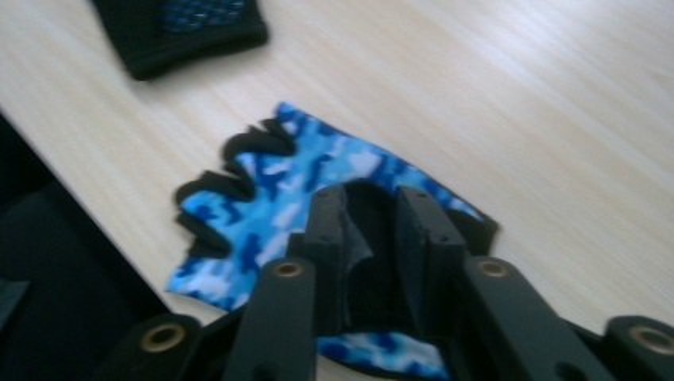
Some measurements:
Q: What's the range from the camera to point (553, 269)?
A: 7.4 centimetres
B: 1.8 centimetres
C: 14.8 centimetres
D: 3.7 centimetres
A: C
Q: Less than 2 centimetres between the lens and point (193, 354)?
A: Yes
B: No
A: B
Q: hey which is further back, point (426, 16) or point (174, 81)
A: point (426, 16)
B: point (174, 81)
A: A
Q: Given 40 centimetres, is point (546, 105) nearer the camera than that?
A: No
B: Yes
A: B
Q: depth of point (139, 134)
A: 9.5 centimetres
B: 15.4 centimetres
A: B
